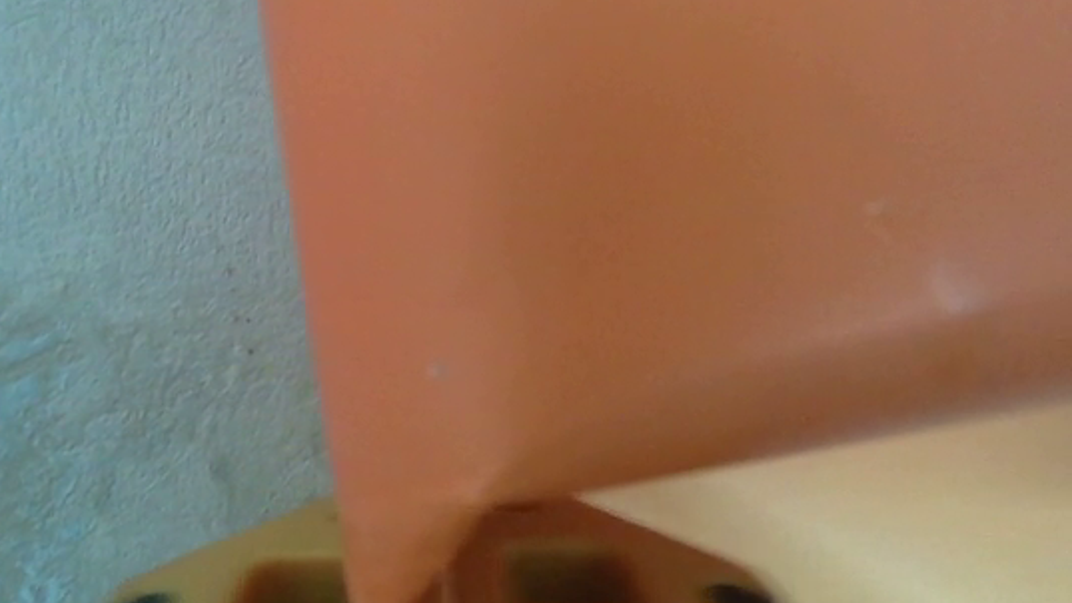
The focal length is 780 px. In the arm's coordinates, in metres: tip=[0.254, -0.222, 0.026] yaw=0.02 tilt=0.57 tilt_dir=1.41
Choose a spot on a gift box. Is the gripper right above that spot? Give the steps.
Gift box: at (913, 544)
Spot straight below the gripper: (425, 486)
Gap right in the picture ≈ 0.065 m
Gap up in the picture ≈ -0.008 m
Picture right, in the arm's axes = (cos(yaw), sin(yaw)) = (cos(0.02), sin(0.02)) = (1.000, 0.020)
Picture up, in the arm's axes = (-sin(yaw), cos(yaw)) = (-0.020, 1.000)
Move = gap right × picture right + gap up × picture up = 0.065 × (1.000, 0.020) + (-0.008) × (-0.020, 1.000) = (0.065, -0.007) m
New position = tip + move = (0.254, -0.222) + (0.065, -0.007) = (0.319, -0.229) m
Distance to move = √(0.065² + (-0.007)²) = 0.065 m
Lined up (within 0.02 m)? 0.065 ≥ 0.02, so no
